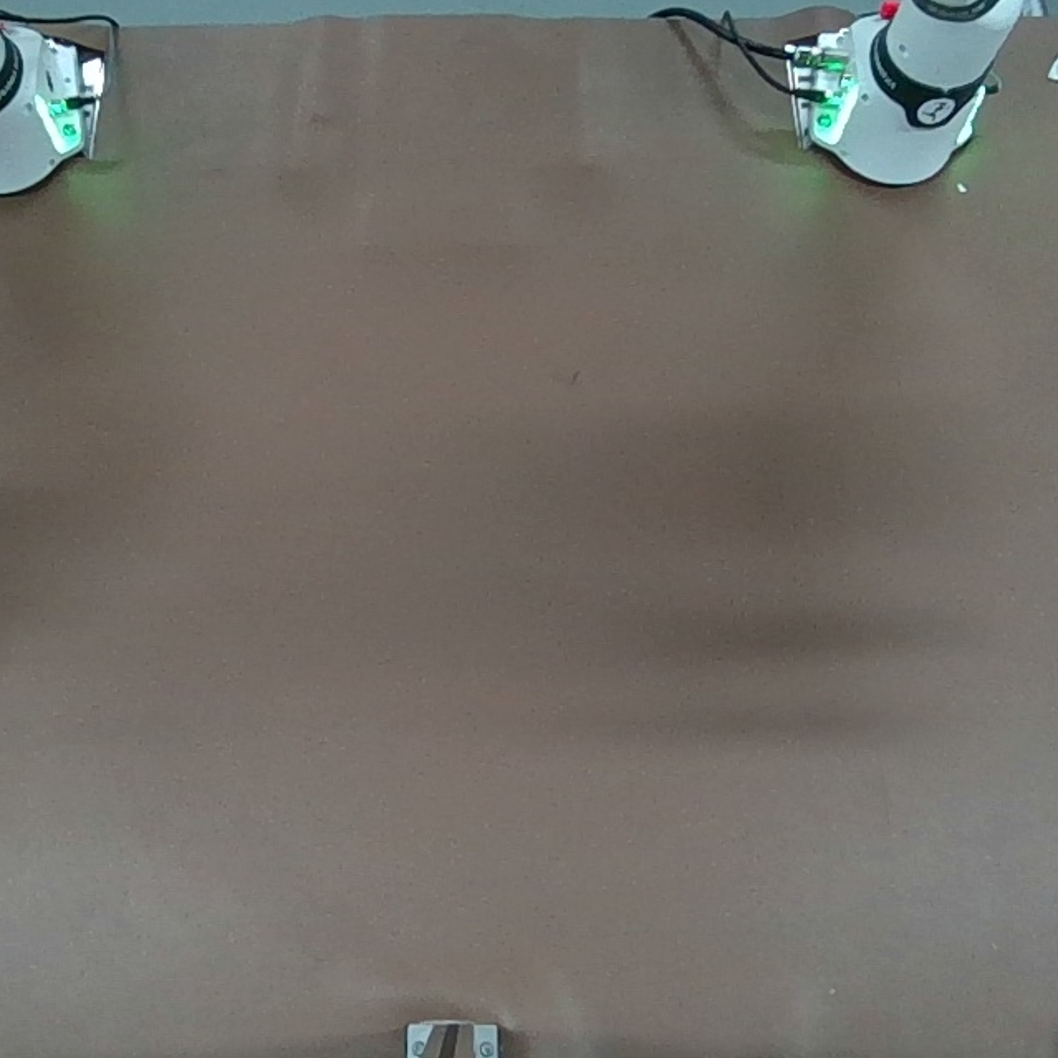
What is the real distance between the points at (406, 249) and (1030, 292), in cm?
70.4
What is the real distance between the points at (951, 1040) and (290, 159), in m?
1.139
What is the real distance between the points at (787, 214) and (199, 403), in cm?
70.7
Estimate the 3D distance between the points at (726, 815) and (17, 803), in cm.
67.5
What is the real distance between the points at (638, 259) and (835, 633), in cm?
47.4
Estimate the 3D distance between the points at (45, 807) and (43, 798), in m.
0.008
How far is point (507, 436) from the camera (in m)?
1.170
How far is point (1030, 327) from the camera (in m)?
1.204
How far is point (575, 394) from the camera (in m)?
1.184
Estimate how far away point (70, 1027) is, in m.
0.977
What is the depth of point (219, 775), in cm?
105.5
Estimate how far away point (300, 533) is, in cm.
114.2
